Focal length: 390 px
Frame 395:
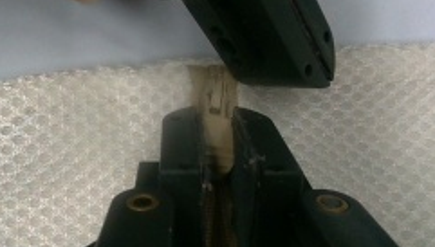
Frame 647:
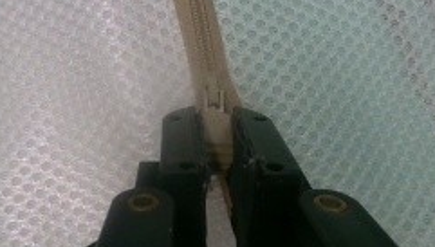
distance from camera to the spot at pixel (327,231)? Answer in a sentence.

The camera's distance to the spot at pixel (327,231) comes out to 6.6 centimeters.

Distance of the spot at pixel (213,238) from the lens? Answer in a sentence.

From where the picture was taken, the spot at pixel (213,238) is about 10.1 centimeters away.

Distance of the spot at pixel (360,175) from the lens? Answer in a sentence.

From where the picture was taken, the spot at pixel (360,175) is about 13.8 centimeters away.

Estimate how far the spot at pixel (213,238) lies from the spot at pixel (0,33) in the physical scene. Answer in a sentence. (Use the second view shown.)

The estimated distance from the spot at pixel (213,238) to the spot at pixel (0,33) is 9.9 centimeters.

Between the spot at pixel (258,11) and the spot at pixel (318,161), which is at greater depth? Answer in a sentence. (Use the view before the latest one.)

Of the spot at pixel (258,11) and the spot at pixel (318,161), the more distant from the viewpoint is the spot at pixel (318,161).

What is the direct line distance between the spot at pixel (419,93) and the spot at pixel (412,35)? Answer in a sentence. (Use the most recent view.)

The distance of the spot at pixel (419,93) from the spot at pixel (412,35) is about 2.1 centimeters.

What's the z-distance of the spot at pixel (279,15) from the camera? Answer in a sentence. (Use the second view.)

The camera is separated from the spot at pixel (279,15) by 14.1 centimeters.

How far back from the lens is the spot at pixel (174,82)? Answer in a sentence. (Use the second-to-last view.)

The spot at pixel (174,82) sits 12.0 centimeters from the camera.

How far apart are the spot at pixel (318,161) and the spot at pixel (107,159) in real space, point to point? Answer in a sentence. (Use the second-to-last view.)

The Euclidean distance from the spot at pixel (318,161) to the spot at pixel (107,159) measures 6.3 centimeters.

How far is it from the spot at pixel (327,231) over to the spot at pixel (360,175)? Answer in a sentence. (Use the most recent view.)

From the spot at pixel (327,231) to the spot at pixel (360,175) it is 7.8 centimeters.

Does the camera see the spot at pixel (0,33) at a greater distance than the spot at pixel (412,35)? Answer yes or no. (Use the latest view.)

no

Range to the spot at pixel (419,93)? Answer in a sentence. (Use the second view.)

Seen from the camera, the spot at pixel (419,93) lies at a depth of 14.7 centimeters.

